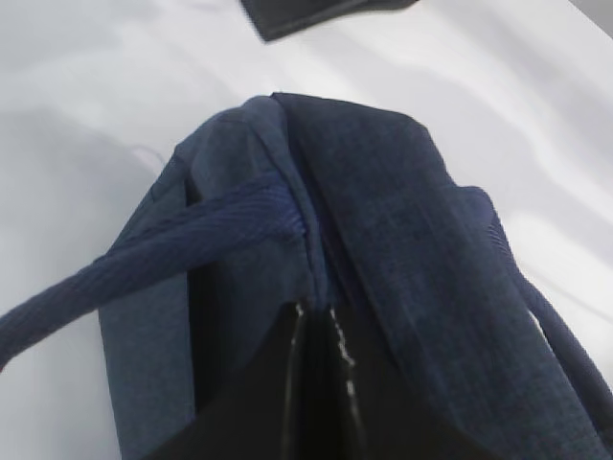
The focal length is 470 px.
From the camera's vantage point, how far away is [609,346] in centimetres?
42.2

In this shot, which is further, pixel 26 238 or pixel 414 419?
pixel 26 238

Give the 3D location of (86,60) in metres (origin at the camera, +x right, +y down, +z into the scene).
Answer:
(-0.160, -0.112, 0.347)

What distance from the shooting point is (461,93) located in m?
0.487

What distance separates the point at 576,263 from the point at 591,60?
330mm

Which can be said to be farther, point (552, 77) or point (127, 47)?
point (552, 77)

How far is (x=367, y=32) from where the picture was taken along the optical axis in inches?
18.41

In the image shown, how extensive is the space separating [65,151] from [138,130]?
0.162ft

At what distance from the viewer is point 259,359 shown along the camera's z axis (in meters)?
0.095

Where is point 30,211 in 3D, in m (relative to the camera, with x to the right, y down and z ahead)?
(-0.170, -0.002, 0.292)

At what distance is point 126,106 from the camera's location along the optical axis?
34.3cm

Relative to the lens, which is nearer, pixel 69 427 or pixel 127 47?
pixel 69 427

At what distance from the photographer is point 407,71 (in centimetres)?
46.7

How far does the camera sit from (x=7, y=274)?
270 mm

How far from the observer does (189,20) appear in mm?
393

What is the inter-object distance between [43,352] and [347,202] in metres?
0.206

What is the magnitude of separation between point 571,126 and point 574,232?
0.480 ft
